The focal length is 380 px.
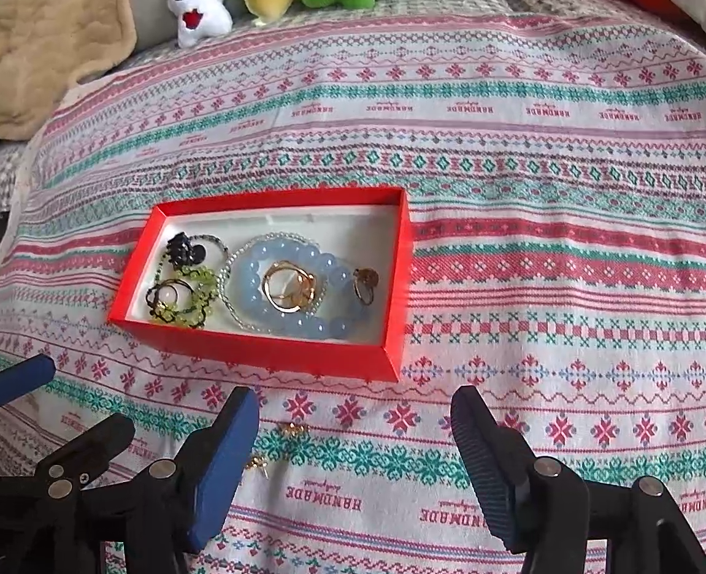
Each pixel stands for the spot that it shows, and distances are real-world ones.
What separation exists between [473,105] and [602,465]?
29.1cm

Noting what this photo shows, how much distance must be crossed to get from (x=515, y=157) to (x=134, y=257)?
0.286 m

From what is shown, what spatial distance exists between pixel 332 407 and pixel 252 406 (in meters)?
0.098

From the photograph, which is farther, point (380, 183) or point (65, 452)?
point (380, 183)

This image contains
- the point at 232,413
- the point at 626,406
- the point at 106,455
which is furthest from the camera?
the point at 626,406

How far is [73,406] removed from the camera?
0.228 meters

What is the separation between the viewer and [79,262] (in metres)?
0.297

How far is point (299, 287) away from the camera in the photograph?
0.667ft

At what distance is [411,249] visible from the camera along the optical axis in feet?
0.754

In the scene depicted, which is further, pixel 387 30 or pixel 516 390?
pixel 387 30

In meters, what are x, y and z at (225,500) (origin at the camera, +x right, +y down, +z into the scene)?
(-0.031, 0.051, 0.077)

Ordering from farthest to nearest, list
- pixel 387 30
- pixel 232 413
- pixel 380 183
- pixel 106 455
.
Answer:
pixel 387 30 → pixel 380 183 → pixel 106 455 → pixel 232 413

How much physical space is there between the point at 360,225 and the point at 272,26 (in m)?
0.482

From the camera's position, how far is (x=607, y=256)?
0.660 ft

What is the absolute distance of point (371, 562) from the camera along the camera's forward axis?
15.1 cm

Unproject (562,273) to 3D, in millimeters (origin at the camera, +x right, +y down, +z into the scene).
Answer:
(125, -9, 201)

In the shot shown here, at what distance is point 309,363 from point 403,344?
0.055m

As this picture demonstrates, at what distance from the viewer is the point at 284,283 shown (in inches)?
8.29

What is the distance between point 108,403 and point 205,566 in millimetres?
140

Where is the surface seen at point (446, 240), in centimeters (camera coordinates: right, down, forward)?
(5.9, -3.0, 23.4)

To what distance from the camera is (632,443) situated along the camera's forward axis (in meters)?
0.149

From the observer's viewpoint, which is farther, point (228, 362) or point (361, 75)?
point (361, 75)

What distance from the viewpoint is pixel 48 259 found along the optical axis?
13.05 inches
